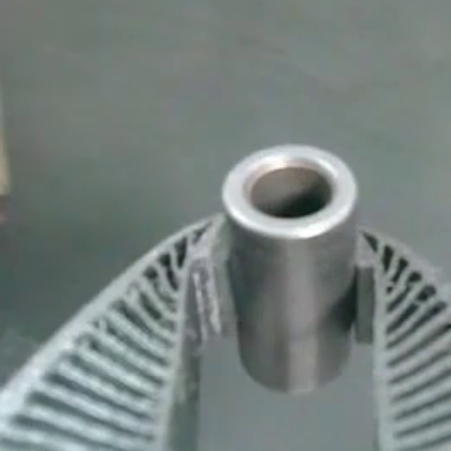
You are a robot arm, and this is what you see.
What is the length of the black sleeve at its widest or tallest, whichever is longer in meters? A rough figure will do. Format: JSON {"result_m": 0.04}
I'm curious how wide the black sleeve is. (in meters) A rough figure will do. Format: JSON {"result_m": 0.02}
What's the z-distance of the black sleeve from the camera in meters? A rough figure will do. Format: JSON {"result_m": 0.11}
